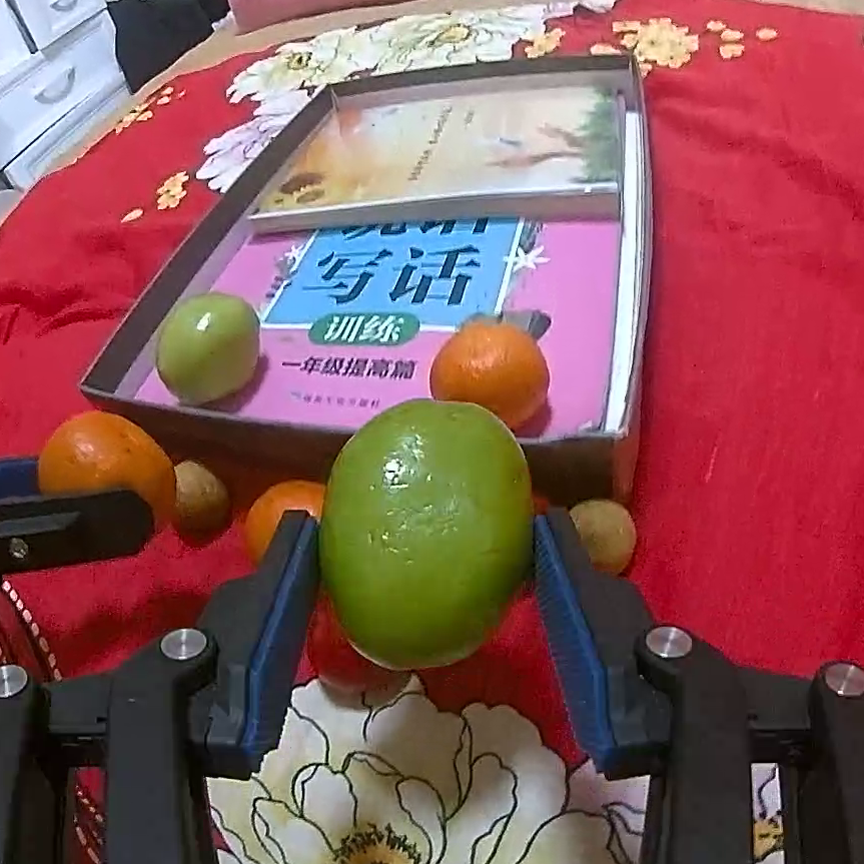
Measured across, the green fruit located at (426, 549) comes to 3.8 cm.
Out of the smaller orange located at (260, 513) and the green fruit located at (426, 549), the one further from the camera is the smaller orange.
